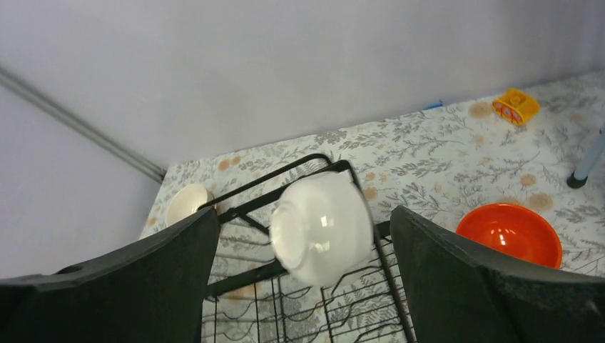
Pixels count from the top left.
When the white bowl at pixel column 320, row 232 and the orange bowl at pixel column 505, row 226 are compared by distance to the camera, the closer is the white bowl.
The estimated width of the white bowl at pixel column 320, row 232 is 0.097 m.
